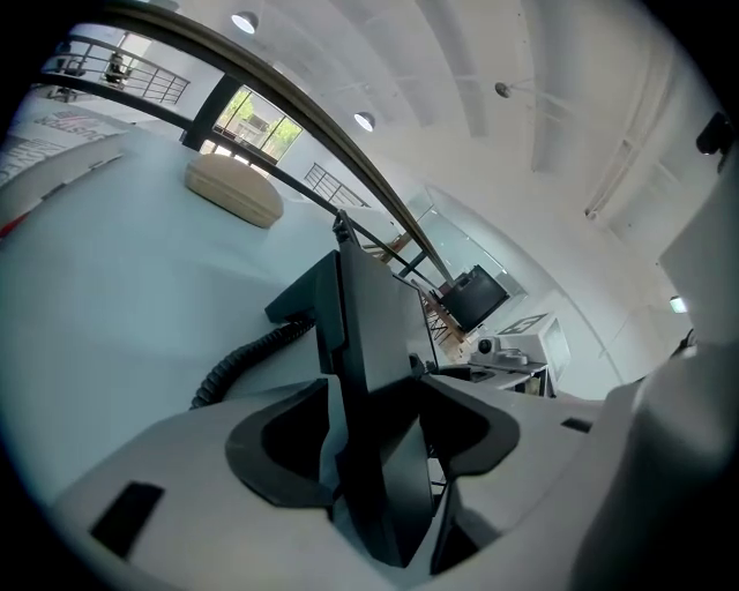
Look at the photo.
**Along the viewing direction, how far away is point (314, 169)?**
Approximately 5243 mm

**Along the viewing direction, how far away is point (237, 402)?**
Approximately 62 mm

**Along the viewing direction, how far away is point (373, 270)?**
Approximately 113 mm

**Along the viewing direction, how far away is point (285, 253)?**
Approximately 246 mm

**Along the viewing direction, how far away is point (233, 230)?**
Approximately 186 mm

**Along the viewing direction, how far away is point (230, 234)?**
Approximately 178 mm

